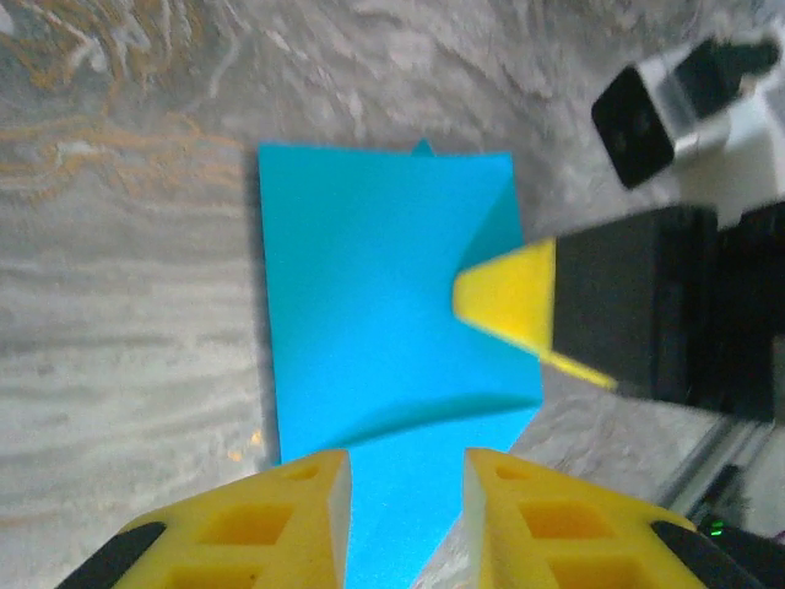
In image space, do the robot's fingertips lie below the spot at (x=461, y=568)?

no

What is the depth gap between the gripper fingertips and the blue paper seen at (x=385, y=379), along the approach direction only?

6 cm

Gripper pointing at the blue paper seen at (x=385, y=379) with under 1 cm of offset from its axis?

no

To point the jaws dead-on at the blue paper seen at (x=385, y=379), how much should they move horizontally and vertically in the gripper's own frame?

1 cm left, then 2 cm down

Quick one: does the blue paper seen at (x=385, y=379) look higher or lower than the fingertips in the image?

higher

